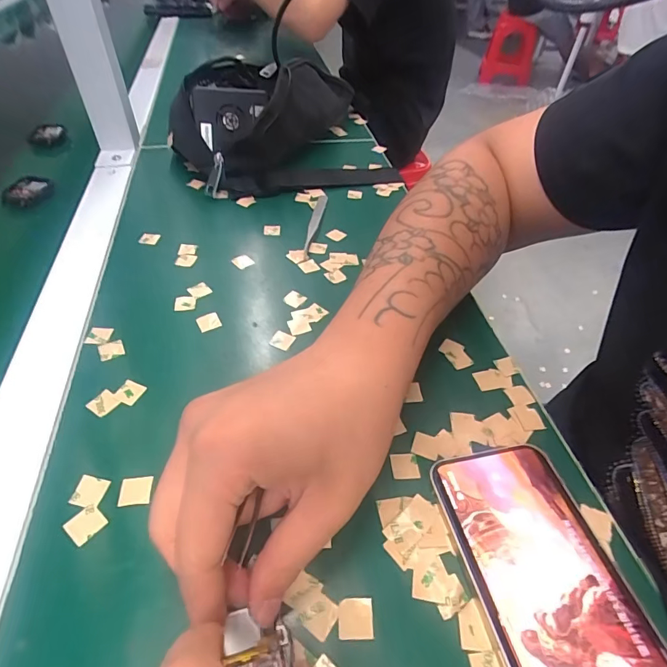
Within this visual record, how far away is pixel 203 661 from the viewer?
0.12m

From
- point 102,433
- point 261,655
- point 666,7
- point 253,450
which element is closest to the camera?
point 253,450

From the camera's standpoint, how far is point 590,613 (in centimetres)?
18.6

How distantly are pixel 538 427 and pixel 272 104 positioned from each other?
1.232ft

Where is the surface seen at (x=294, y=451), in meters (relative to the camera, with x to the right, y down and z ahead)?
(-0.014, 0.044, 0.155)

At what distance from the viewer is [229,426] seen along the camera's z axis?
0.502 feet

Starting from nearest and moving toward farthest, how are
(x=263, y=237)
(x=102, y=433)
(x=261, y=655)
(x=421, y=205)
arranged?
(x=261, y=655) → (x=102, y=433) → (x=421, y=205) → (x=263, y=237)

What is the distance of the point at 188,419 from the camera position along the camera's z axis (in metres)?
0.17

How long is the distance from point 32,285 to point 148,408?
73.7 centimetres

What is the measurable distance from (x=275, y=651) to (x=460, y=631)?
81 millimetres

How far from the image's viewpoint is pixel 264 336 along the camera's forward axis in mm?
305

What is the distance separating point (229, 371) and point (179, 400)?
37 mm

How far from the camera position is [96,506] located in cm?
21.4

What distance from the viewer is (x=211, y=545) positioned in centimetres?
15.1

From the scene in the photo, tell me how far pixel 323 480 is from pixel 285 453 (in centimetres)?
2.2

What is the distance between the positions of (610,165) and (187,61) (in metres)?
1.02

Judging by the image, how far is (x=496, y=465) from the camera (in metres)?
0.23

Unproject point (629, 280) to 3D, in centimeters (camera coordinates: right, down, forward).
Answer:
(18.7, -3.3, 26.6)

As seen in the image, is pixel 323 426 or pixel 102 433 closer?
pixel 323 426

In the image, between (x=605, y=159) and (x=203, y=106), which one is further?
(x=203, y=106)

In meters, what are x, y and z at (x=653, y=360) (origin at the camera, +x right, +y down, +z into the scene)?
(0.173, 0.015, 0.228)

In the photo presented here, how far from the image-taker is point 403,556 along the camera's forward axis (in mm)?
205

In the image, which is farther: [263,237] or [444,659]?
[263,237]
